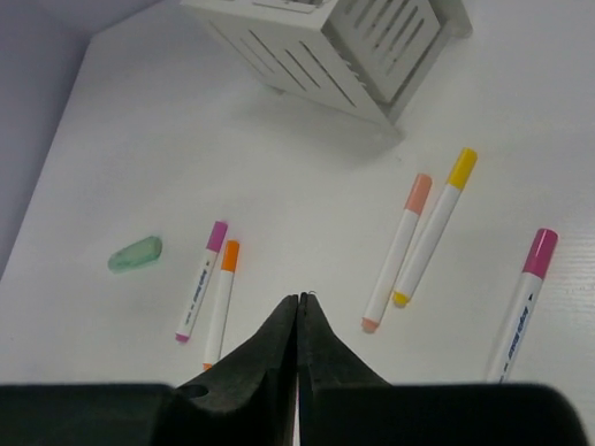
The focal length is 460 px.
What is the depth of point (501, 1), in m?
0.36
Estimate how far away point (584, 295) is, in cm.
25.8
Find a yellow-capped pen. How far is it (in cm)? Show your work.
Position in the image: (413, 269)
Edges: (397, 304), (471, 149)
Span in pixels = sqrt((471 - 397)^2 + (304 - 149)^2) = 172 px
Physical span ≈ 12.3 cm
Distance from the camera = focal length * physical span / span in pixels = 460 * 12.3 / 172 = 32.9 cm
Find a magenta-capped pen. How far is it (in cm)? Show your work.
Position in the image: (201, 278)
Edges: (179, 340), (221, 222)
Span in pixels = sqrt((221 - 179)^2 + (340 - 222)^2) = 125 px
Physical span ≈ 12.0 cm
Distance from the camera = focal length * physical span / span in pixels = 460 * 12.0 / 125 = 44.2 cm
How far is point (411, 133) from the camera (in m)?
0.36
